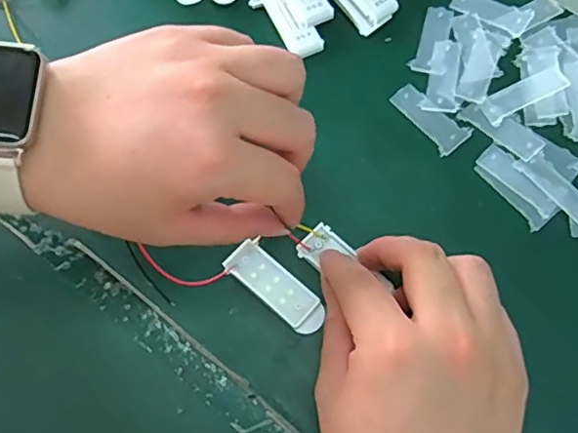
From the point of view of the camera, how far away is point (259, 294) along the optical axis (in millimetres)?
306

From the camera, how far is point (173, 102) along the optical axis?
0.23 m

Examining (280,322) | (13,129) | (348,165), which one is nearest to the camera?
(13,129)

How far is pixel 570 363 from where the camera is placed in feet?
0.96

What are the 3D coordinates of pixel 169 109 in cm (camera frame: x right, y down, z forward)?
(-4.6, -4.1, 22.9)

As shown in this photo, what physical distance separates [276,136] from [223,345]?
0.372ft

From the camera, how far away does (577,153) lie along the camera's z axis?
12.92 inches

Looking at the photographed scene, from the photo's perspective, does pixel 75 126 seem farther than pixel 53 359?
No

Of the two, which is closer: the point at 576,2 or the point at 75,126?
the point at 75,126

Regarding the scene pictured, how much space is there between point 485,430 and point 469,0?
26.2cm

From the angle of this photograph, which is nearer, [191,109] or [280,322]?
[191,109]

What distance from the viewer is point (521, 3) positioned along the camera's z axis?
0.37 meters

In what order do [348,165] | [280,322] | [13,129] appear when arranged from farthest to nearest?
[348,165] > [280,322] > [13,129]

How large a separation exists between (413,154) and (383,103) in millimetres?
36

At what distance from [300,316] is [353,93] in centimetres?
13.8

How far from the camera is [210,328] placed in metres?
0.30

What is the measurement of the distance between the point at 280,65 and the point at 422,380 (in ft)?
0.46

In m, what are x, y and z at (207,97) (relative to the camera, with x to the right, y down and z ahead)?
(-0.032, -0.046, 0.231)

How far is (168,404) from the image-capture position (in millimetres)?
291

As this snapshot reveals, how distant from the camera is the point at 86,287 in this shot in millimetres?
315

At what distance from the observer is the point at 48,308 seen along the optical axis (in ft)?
1.03

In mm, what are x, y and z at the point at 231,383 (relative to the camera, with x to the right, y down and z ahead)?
(-28, 82, 293)

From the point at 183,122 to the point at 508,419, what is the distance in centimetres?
17.8
